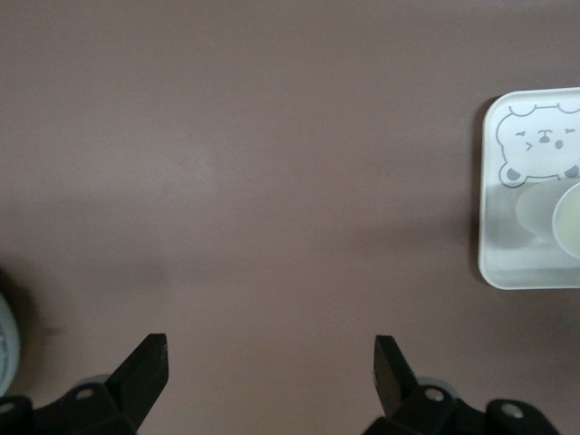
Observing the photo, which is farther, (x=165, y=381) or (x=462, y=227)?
(x=462, y=227)

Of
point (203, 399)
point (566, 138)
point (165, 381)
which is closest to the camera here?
point (165, 381)

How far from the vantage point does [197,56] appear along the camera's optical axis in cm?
40.6

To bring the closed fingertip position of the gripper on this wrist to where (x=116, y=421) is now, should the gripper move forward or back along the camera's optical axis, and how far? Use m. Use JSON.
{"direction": "back", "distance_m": 0.076}

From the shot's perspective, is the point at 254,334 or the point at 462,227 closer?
the point at 462,227

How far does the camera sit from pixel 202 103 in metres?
0.414

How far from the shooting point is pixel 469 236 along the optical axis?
412mm

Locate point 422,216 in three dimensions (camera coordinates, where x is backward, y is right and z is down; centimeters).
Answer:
(-41.3, 15.3, -0.6)

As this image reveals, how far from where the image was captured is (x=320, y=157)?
1.352 ft

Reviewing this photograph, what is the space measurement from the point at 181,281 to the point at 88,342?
16.6cm

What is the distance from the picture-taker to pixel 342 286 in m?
0.435

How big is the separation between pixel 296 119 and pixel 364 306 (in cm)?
24.2

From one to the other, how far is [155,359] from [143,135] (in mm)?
352

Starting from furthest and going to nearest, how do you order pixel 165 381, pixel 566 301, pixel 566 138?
pixel 566 301, pixel 566 138, pixel 165 381

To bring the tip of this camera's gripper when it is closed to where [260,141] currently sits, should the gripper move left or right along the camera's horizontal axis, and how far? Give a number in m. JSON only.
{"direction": "left", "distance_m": 0.028}

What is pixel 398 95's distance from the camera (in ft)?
1.293

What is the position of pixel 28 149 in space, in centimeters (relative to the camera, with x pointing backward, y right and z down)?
(-44.2, -33.5, -9.1)

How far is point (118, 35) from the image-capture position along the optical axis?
1.344ft

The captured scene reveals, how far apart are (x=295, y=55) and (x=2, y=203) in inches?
16.63

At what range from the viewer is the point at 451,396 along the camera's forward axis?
10.7 cm

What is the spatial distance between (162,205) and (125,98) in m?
0.135

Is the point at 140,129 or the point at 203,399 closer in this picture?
the point at 140,129

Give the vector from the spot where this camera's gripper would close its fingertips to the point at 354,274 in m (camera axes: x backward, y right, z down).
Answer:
(-0.267, 0.086, 0.002)

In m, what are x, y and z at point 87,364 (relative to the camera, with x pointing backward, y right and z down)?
(-0.485, -0.286, 0.200)

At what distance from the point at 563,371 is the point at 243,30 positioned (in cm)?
56.0

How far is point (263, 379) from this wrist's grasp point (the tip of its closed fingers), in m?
0.337

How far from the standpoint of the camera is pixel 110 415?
0.316 feet
